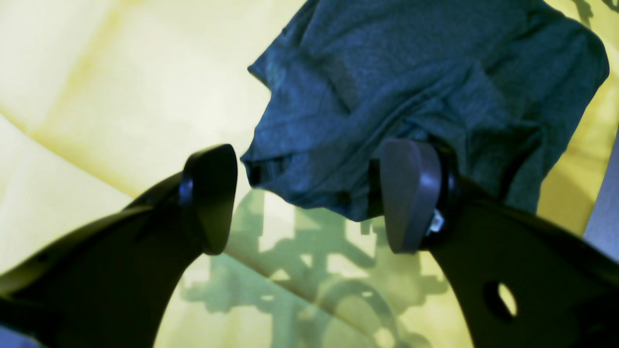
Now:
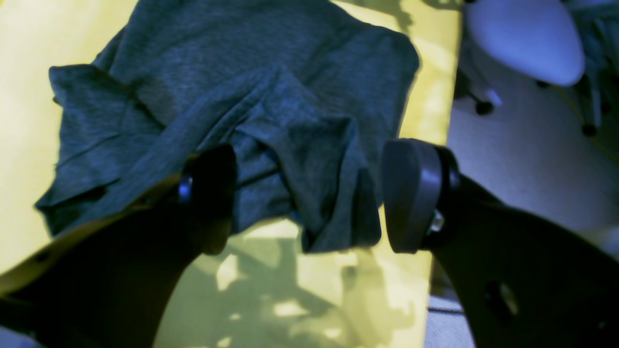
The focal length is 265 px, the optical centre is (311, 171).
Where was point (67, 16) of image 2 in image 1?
out of view
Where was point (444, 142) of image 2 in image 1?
[607, 156]
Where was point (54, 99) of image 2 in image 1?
[248, 70]
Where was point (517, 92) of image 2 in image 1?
out of view
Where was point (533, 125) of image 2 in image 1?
out of view
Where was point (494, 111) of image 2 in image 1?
out of view
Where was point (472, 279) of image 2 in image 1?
on the gripper
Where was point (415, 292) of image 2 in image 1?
hidden
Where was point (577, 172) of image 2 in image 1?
out of view
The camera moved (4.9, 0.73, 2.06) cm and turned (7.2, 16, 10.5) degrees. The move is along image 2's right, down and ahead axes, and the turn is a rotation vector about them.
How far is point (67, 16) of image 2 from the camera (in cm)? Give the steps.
Match in image 1: out of view, so can't triangulate
Depth: about 19.3 cm
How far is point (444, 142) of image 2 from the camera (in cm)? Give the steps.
Match in image 1: (607, 156)
Lens distortion: too large to triangulate
Depth: about 25.1 cm
